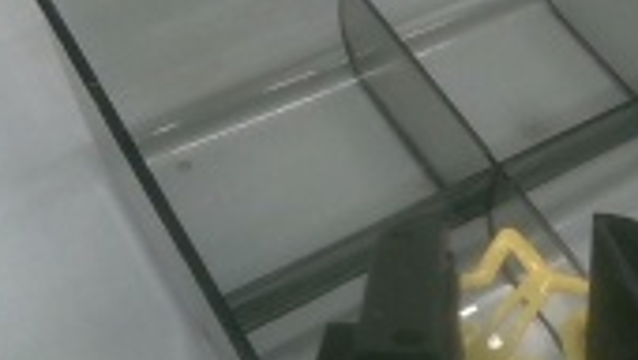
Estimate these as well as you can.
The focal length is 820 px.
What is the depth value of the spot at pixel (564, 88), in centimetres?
about 20 centimetres
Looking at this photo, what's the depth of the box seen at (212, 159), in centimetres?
about 18 centimetres
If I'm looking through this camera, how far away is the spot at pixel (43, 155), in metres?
about 0.18 metres
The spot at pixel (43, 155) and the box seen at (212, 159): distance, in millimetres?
about 35 millimetres
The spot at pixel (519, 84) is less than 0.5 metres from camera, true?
yes
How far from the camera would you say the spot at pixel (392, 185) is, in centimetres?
about 18 centimetres
